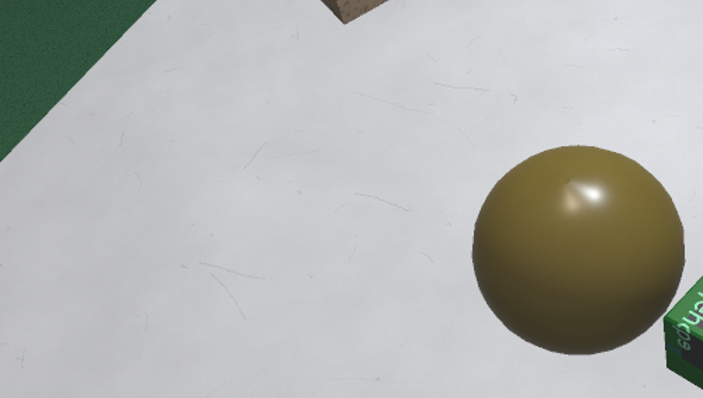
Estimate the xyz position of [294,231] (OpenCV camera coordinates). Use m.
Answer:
(-0.023, 0.013, 0.433)

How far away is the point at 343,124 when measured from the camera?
468 millimetres

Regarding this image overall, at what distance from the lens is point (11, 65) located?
179.8cm

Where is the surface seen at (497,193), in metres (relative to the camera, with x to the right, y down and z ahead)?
(0.045, -0.002, 0.340)

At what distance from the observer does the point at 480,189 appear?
423 mm

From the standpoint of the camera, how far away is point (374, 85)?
0.480 metres

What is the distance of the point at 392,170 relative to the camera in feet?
1.449

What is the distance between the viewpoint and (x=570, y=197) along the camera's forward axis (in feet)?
1.052

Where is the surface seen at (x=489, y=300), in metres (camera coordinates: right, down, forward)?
(0.044, 0.032, 0.341)

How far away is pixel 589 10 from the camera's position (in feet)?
1.562

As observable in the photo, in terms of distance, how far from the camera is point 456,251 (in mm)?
405

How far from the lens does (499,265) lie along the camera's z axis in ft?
1.080
